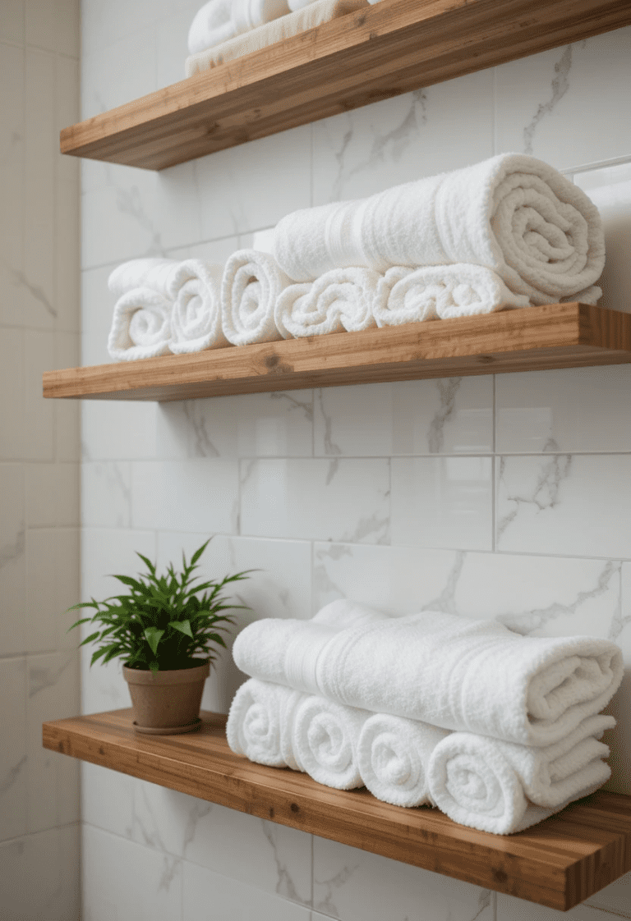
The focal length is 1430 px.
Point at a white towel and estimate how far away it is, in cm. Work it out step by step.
Pixel: (440, 672)
Endpoints: (232, 650), (614, 692)
Size in pixels = sqrt((614 - 232)^2 + (692 - 650)^2) = 384 px
Real size ≈ 36.6 cm
Distance = focal length * real size / size in pixels = 1430 * 36.6 / 384 = 136.3 cm
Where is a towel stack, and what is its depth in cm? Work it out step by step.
Pixel: (429, 711)
Endpoints: (243, 686), (609, 727)
Size in pixels = sqrt((609 - 243)^2 + (727 - 686)^2) = 368 px
Real size ≈ 35.2 cm
Distance = focal length * real size / size in pixels = 1430 * 35.2 / 368 = 136.8 cm
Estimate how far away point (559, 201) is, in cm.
136.0
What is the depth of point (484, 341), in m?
1.288
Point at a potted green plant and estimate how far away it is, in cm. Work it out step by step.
Pixel: (163, 641)
Endpoints: (155, 733), (170, 564)
Size in pixels = sqrt((170 - 155)^2 + (733 - 564)^2) = 170 px
Real size ≈ 20.7 cm
Distance = focal length * real size / size in pixels = 1430 * 20.7 / 170 = 174.1 cm
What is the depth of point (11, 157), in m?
2.067
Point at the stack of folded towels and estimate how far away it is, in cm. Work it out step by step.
Pixel: (375, 264)
Endpoints: (113, 319), (597, 217)
Size in pixels = sqrt((597 - 113)^2 + (319 - 217)^2) = 495 px
Real size ≈ 48.0 cm
Distance = focal length * real size / size in pixels = 1430 * 48.0 / 495 = 138.7 cm
